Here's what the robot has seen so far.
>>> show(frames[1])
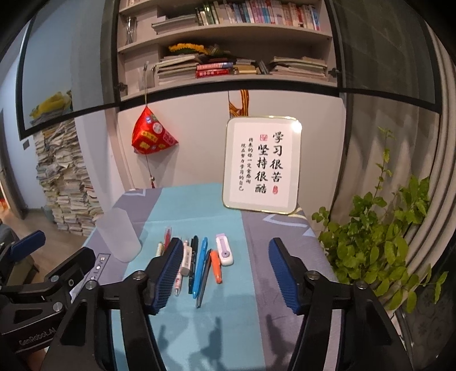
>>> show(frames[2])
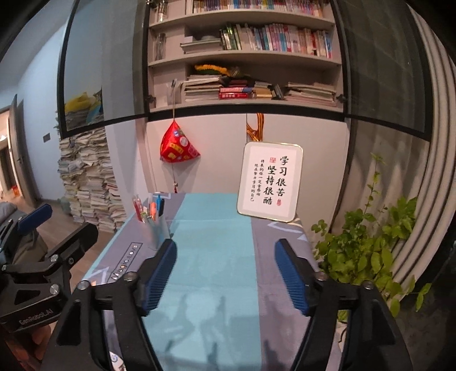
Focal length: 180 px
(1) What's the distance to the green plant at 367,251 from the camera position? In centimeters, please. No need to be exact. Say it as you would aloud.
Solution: Forty-eight centimetres
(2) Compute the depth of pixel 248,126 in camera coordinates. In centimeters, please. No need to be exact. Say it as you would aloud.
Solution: Seventy-six centimetres
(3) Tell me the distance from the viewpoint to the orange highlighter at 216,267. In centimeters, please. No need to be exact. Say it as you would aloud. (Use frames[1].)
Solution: Twenty-nine centimetres
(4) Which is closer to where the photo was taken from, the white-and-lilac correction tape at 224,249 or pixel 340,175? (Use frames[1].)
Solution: The white-and-lilac correction tape at 224,249
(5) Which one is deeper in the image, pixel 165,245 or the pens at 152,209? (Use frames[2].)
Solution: The pens at 152,209
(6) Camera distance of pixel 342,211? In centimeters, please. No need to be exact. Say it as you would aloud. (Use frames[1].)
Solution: Eighty-five centimetres
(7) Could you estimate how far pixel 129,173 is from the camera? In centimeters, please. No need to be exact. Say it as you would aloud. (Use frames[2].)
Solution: Eighty-seven centimetres
